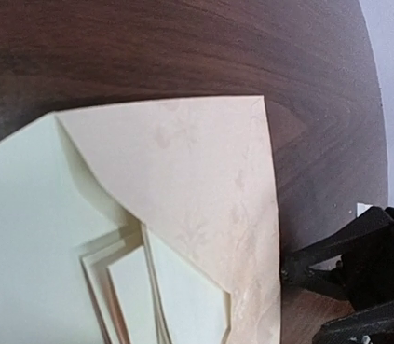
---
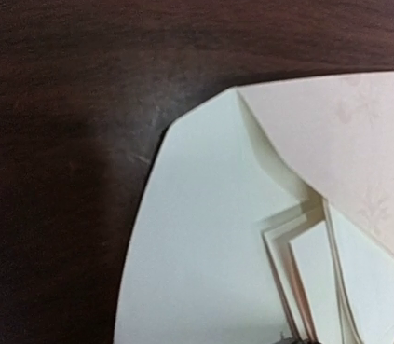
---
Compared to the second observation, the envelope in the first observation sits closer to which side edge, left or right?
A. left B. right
A

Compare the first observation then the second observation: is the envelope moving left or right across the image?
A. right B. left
A

